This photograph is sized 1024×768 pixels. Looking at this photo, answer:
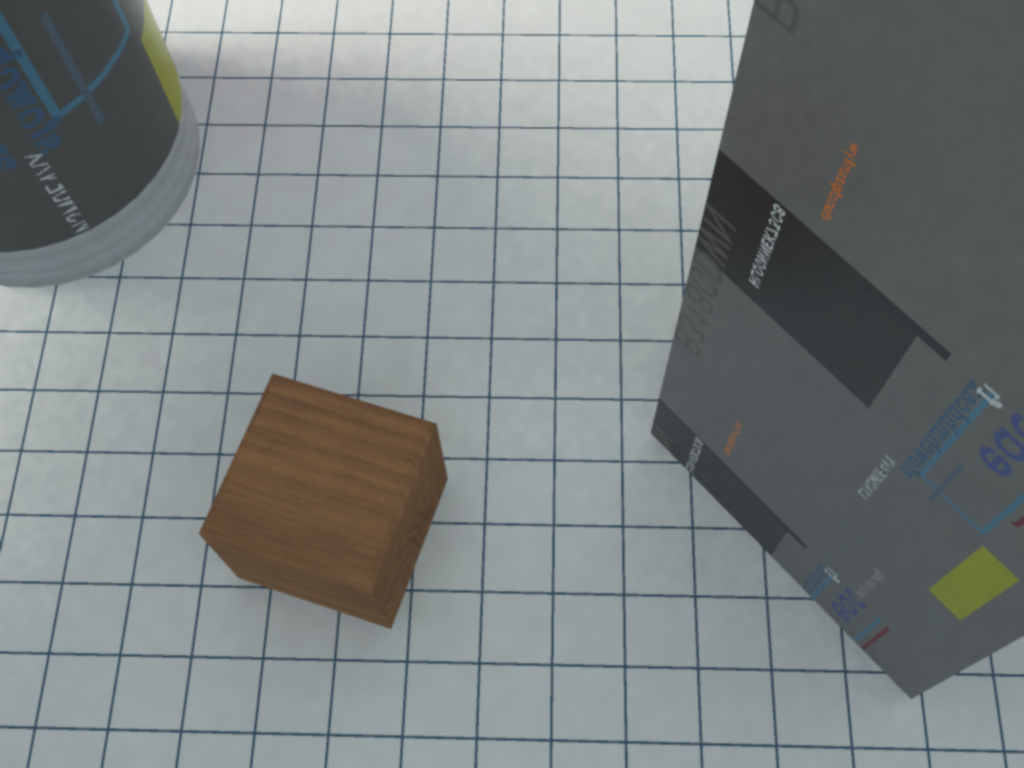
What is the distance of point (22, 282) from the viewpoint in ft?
0.820

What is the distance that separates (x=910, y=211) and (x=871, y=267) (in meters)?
0.013

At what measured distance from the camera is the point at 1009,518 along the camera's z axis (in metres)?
0.147

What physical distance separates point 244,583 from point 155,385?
4.8cm

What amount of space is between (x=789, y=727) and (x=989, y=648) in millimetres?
49

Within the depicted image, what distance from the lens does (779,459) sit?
0.630ft

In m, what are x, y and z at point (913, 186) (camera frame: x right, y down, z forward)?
(0.042, -0.021, 0.121)

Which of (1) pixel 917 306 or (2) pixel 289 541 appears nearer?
(1) pixel 917 306

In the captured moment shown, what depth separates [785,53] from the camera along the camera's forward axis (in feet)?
0.408

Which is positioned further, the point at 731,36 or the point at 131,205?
the point at 731,36

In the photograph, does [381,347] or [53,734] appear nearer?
[53,734]

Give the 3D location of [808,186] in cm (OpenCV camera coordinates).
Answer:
(3.5, -2.3, 13.6)

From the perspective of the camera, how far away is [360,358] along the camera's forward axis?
0.799 ft

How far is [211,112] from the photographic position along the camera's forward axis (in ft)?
0.888

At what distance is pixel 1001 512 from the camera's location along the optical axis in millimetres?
147

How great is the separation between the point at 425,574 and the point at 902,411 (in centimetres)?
10.5

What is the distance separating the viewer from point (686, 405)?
0.688ft

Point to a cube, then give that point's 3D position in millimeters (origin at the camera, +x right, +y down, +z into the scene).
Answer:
[328, 499], at (-31, 20, 198)
